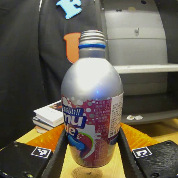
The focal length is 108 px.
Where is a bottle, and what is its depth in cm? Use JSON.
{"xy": [91, 102], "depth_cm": 7.8}
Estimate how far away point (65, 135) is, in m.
0.10
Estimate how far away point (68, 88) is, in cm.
8.6
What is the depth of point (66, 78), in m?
0.09
